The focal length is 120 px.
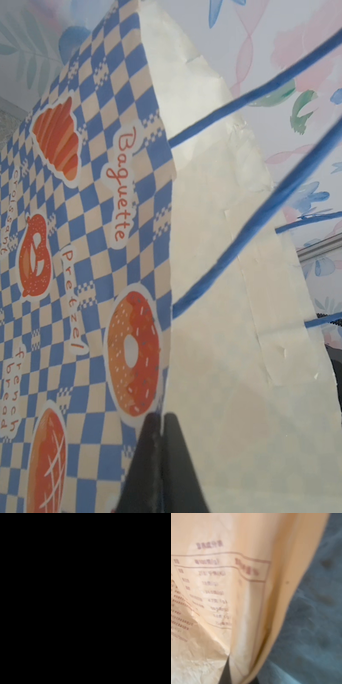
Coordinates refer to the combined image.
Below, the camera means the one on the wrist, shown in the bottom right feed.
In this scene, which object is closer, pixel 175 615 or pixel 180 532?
pixel 180 532

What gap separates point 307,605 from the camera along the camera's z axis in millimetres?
70

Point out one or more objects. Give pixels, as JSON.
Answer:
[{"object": "orange-tan snack pouch", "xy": [225, 578]}]

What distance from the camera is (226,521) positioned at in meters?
0.05

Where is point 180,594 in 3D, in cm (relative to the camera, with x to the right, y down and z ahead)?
(-7.7, -0.4, 10.8)

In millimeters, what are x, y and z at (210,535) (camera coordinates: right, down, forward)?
(-24, -30, 56)

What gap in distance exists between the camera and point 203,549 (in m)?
0.06

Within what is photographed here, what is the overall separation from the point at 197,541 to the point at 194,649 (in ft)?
0.31

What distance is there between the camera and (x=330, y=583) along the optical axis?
6.1 cm

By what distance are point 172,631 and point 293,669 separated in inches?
4.54

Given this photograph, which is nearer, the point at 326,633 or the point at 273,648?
the point at 326,633

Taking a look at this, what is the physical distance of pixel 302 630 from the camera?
2.99 inches

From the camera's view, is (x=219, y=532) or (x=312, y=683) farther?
(x=312, y=683)

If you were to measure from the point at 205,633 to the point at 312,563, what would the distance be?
102mm

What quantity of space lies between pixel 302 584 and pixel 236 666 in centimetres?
6.0

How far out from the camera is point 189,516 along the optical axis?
5.7 cm

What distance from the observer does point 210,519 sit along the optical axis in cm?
5.3

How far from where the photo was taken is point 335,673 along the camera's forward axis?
7.4 centimetres
